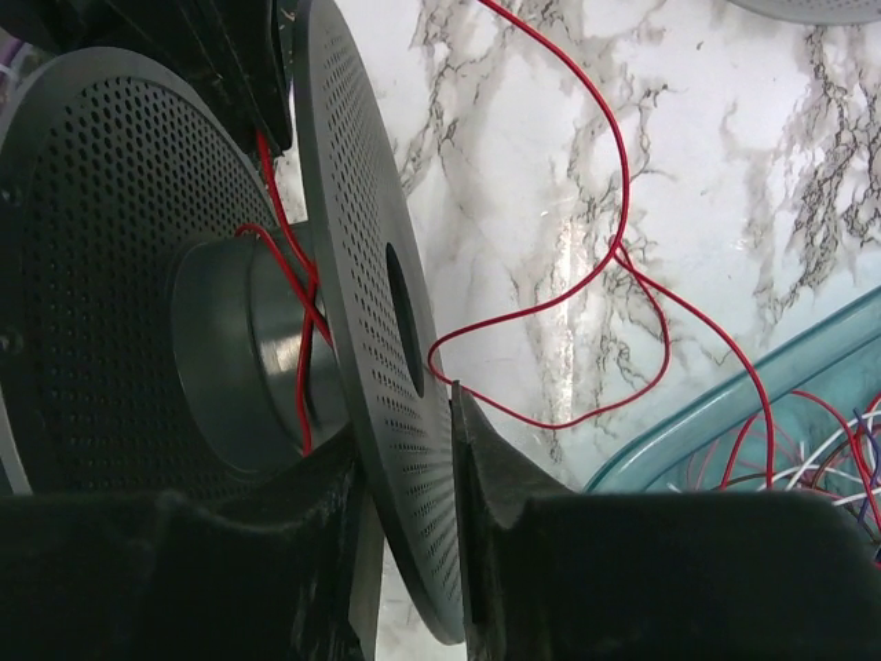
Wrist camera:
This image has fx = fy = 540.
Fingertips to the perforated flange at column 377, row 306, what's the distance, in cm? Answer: around 3.7 cm
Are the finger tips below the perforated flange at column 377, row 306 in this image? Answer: yes
